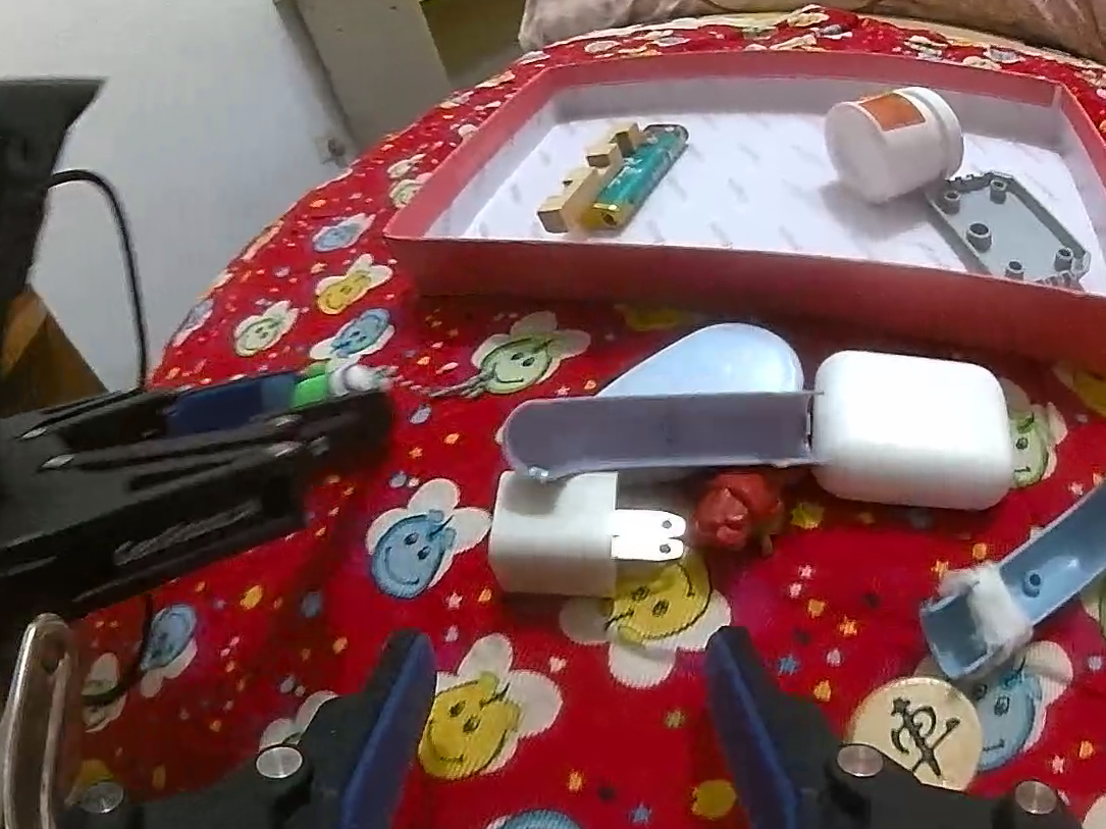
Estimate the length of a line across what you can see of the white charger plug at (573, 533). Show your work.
Real size ≈ 4.5 cm
Endpoints: (489, 533), (683, 535)
Apparent size = √((683 - 489)² + (535 - 533)²) = 194 px
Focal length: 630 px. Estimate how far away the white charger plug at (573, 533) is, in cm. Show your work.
Depth = focal length · real size / apparent size = 630 · 4.5 / 194 = 14.6 cm
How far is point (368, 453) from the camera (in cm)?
19.5
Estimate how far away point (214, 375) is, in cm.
27.4
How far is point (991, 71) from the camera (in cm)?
20.1
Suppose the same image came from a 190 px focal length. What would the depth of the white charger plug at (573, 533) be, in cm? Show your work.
Depth = focal length · real size / apparent size = 190 · 4.5 / 194 = 4.4 cm
